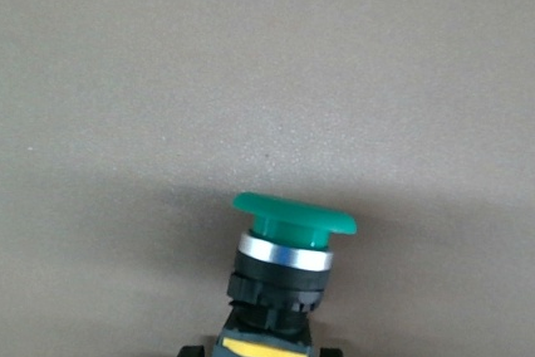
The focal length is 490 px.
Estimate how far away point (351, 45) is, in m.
0.168
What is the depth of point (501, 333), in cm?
16.8
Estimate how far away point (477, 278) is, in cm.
16.8
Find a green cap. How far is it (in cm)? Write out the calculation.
Pixel: (286, 223)
Opposite edges: (288, 245), (298, 202)
Apparent size = √((298 − 288)² + (245 − 202)²) = 44 px
Physical size ≈ 1.3 cm
Depth = focal length × physical size / apparent size = 490 × 1.3 / 44 = 14.5 cm
